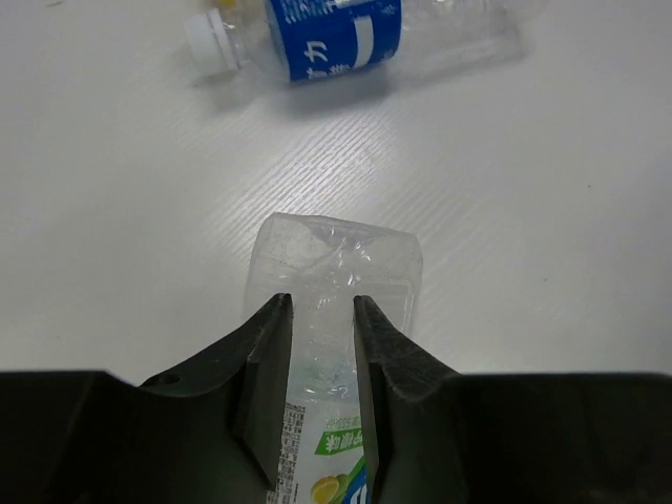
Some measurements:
> dist the spot at pixel (229,437) to the spot at pixel (68,138) (inches)? A rough figure will do. Leave out the unit.
10
> Let me know the depth of the spot at pixel (315,448). Use inches. A rough figure will do. Leave out the unit.
9
> Give me the depth of the spot at pixel (120,240). Use inches. A rough figure will do. Leave out the unit.
9
> Could you tell me how far apart the spot at pixel (315,448) and the spot at pixel (247,273) really are (inches)? A rough figure will do. Leave out the unit.
4
> Range to the spot at pixel (395,272) (inches)? A rough figure will do. Leave out the unit.
10
